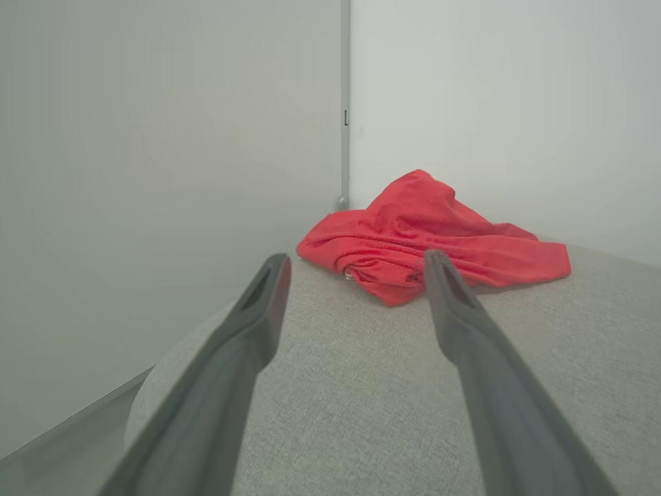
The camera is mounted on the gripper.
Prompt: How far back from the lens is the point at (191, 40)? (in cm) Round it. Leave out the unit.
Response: 55

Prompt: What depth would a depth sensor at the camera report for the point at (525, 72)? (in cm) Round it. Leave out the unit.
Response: 57

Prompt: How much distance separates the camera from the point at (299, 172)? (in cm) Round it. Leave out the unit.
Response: 79

